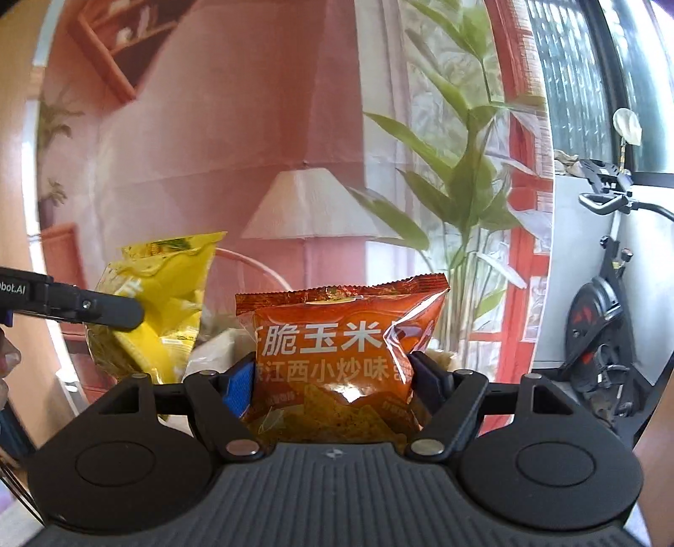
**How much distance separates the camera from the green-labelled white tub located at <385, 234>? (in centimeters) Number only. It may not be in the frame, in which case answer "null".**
null

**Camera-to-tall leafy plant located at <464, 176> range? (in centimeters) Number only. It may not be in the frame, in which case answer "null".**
49.2

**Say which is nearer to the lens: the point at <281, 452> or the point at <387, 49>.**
point at <281, 452>

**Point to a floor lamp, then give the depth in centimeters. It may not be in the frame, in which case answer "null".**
<312, 206>, 52.0 cm

